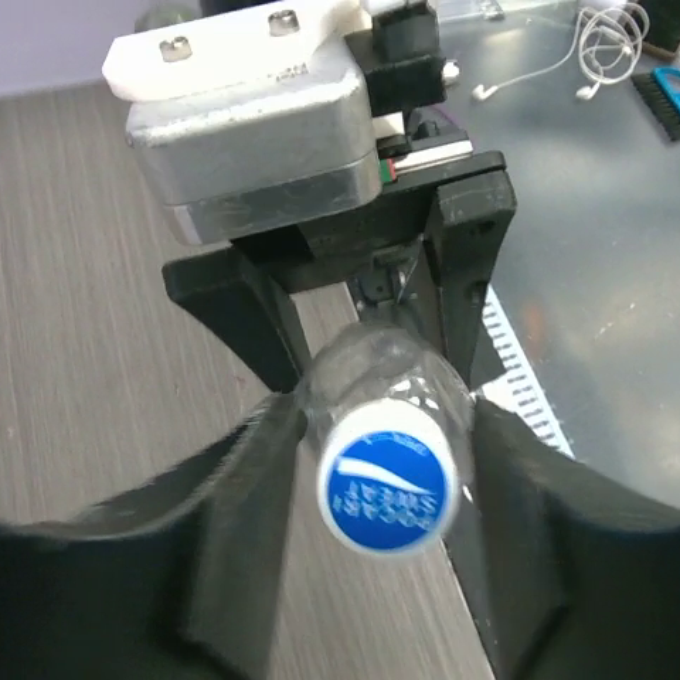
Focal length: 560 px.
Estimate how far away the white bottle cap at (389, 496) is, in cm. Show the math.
Actual size ~ 3.2 cm
Edges: (370, 403), (401, 554)
Size in the image = sqrt((401 - 370)**2 + (554 - 403)**2) = 154 px
Distance from the camera = focal length * actual size / size in the image = 560 * 3.2 / 154 = 11.6 cm
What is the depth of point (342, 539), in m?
0.11
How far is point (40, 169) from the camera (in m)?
0.54
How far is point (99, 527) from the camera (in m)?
0.07
